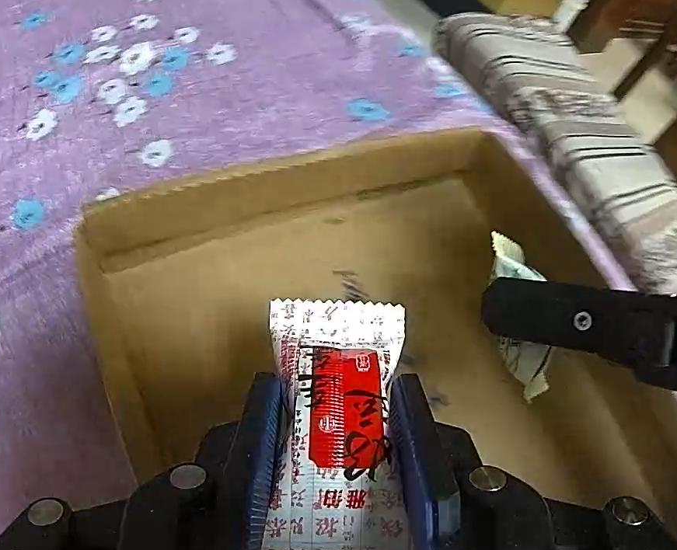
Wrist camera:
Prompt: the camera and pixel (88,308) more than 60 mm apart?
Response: yep

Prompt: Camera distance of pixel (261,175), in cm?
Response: Approximately 18.6 cm.

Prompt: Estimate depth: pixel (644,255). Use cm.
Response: Estimated at 51.8 cm.

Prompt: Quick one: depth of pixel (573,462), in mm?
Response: That's 190 mm.

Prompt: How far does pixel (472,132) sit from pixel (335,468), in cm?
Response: 19.3 cm

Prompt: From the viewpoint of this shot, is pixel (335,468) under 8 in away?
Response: yep

